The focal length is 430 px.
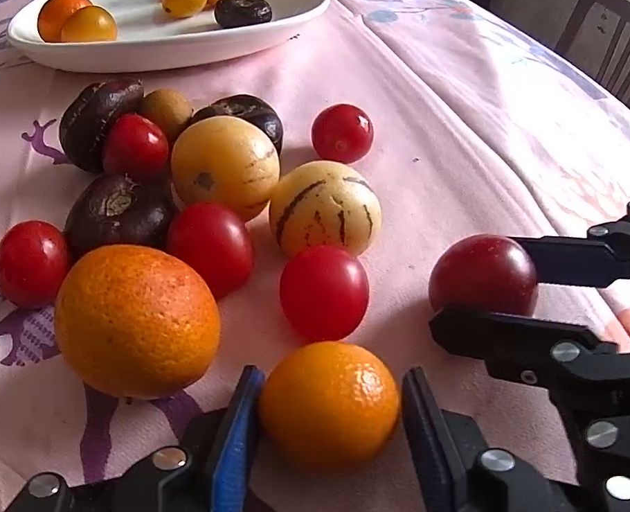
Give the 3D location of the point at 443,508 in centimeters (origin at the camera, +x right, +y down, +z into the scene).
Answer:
(2.4, 4.7, 6.7)

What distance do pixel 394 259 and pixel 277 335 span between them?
0.059m

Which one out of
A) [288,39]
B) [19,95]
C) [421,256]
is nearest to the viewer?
[421,256]

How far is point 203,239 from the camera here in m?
0.131

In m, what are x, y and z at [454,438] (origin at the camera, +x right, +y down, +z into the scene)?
(0.030, 0.039, 0.082)

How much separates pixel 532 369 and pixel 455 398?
0.108 ft

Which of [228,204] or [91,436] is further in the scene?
[228,204]

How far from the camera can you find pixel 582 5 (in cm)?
64.0

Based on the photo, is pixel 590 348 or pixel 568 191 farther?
pixel 568 191

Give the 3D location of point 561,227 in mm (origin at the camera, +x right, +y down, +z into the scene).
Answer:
(127, -16, 194)

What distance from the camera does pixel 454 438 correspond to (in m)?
0.082

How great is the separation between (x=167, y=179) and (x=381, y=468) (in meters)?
0.137

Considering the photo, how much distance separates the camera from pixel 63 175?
0.173 metres

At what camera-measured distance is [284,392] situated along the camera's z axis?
97 mm

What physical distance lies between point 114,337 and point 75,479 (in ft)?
0.164

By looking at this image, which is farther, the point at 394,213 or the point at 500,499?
the point at 394,213

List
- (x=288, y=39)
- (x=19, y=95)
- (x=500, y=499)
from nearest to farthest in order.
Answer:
1. (x=500, y=499)
2. (x=19, y=95)
3. (x=288, y=39)

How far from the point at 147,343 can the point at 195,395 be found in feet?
0.112

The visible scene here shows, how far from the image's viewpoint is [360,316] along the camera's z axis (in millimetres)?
133

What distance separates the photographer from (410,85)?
264 mm

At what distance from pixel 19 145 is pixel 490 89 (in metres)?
0.310

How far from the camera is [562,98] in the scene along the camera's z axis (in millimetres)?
303

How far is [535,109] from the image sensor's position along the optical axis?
0.910 feet
